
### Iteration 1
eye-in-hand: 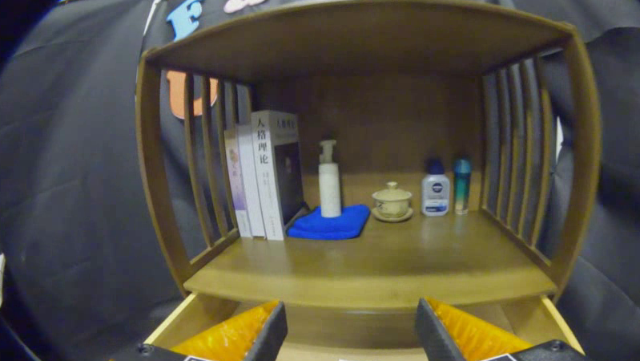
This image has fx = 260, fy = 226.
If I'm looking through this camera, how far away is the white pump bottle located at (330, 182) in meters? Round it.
0.55 m
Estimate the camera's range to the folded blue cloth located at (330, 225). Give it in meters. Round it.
0.48 m
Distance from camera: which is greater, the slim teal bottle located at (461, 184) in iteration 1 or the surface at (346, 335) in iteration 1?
the slim teal bottle located at (461, 184) in iteration 1

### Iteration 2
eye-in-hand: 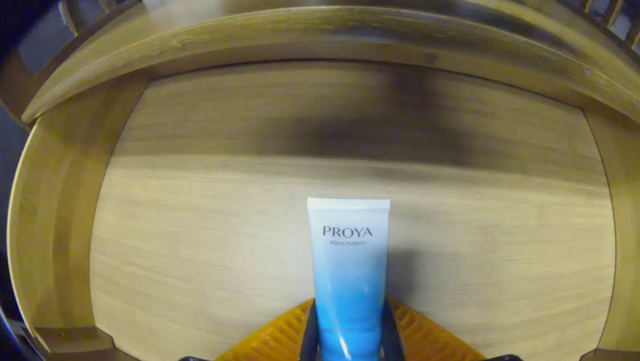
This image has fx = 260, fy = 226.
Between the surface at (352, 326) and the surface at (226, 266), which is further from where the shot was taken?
the surface at (226, 266)
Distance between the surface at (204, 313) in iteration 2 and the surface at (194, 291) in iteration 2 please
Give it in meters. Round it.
0.02 m
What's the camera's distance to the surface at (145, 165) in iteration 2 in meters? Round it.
0.18 m

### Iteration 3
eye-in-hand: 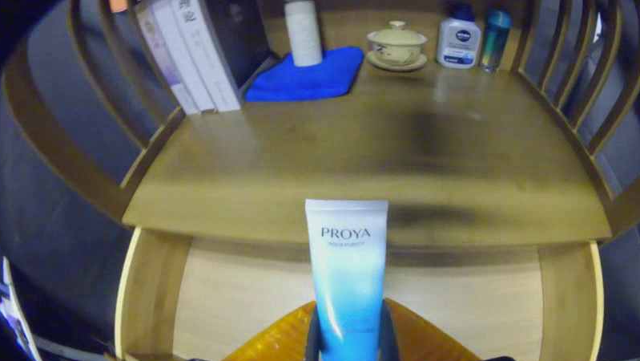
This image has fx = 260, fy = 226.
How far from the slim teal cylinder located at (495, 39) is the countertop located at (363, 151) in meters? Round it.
0.33 m

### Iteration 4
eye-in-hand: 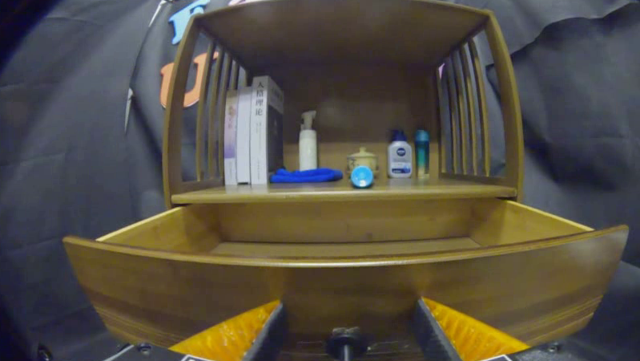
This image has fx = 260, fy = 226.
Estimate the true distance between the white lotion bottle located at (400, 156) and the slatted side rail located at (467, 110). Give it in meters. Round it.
0.22 m
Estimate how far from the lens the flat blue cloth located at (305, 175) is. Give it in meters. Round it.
0.54 m
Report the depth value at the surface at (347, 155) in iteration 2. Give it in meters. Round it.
0.16 m

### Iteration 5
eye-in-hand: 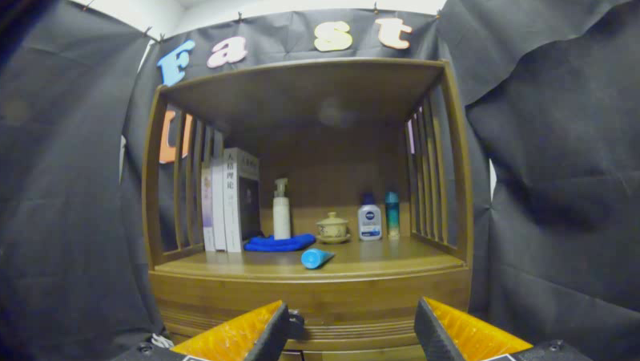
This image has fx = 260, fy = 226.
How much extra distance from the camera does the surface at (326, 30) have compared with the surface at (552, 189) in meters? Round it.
0.67 m
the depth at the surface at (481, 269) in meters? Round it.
0.89 m
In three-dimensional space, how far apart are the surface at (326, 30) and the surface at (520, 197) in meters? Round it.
1.36 m
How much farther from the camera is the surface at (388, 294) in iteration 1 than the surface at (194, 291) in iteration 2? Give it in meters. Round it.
0.13 m
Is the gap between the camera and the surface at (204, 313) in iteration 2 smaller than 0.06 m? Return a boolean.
false
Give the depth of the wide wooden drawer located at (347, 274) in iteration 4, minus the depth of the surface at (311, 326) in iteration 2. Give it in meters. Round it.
0.02 m
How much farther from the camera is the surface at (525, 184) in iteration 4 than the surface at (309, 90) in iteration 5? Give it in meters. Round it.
0.27 m
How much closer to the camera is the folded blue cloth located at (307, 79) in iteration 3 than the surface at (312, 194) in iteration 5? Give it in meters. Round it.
0.40 m
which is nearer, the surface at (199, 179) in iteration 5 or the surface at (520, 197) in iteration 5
the surface at (199, 179) in iteration 5
